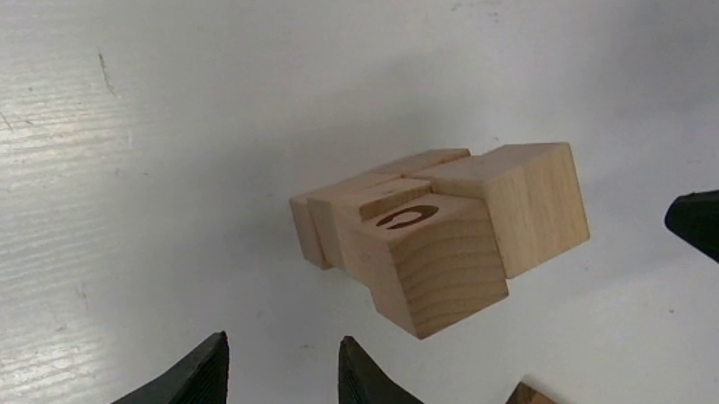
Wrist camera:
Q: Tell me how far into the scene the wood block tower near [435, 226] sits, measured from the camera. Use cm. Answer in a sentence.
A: In camera coordinates, the wood block tower near [435, 226] has a depth of 14.2 cm.
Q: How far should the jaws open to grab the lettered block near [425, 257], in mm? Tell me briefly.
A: The width of the lettered block near [425, 257] is 39 mm.
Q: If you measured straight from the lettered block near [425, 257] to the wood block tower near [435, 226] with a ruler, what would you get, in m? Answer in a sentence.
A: Going straight from the lettered block near [425, 257] to the wood block tower near [435, 226] covers 0.008 m.
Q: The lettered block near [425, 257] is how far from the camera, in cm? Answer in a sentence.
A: From the lens, the lettered block near [425, 257] is about 14.3 cm away.
